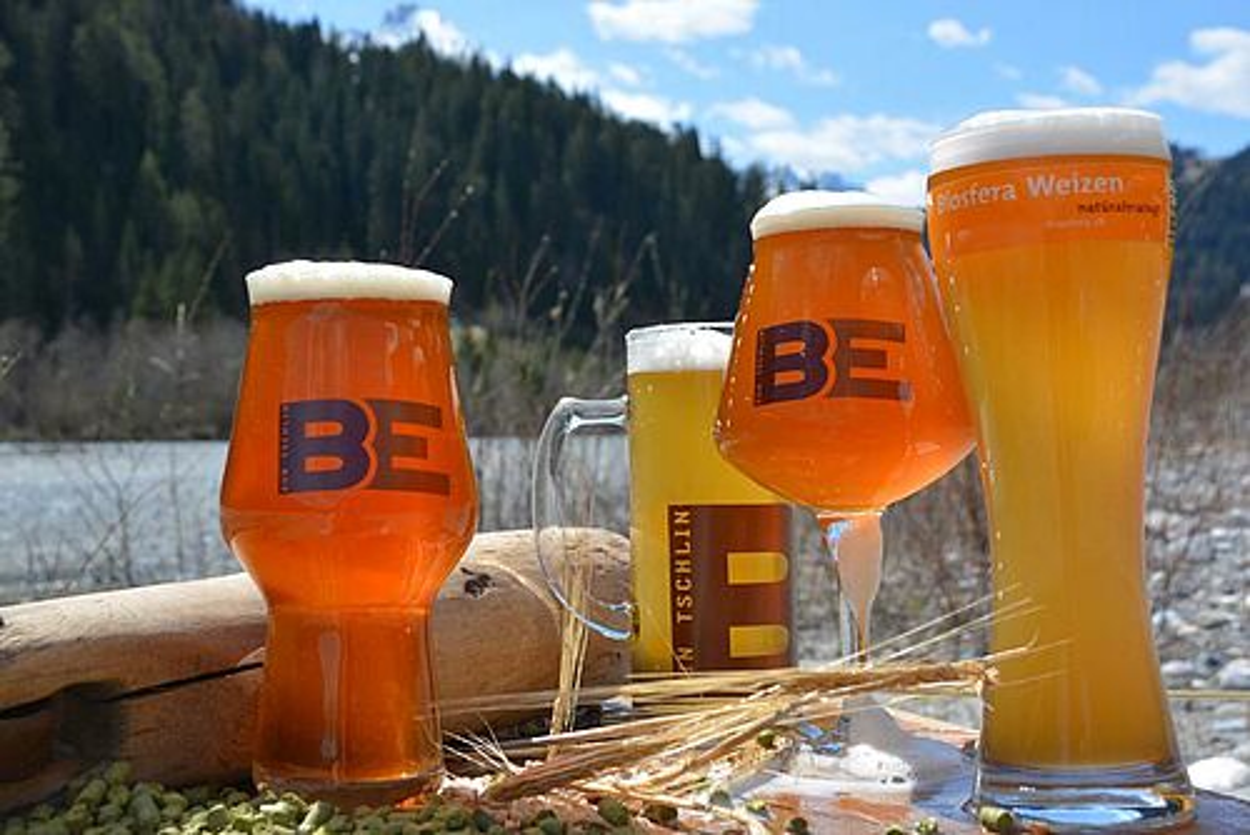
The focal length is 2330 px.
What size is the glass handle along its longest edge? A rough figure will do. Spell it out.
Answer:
eight centimetres
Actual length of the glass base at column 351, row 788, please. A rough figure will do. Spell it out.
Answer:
six centimetres
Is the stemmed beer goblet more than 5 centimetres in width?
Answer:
yes
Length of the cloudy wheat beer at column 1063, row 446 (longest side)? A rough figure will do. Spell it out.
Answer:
twenty-one centimetres
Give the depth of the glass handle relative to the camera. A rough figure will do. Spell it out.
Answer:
eighty-four centimetres
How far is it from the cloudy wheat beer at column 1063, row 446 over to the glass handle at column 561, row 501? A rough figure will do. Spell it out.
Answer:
twenty-two centimetres
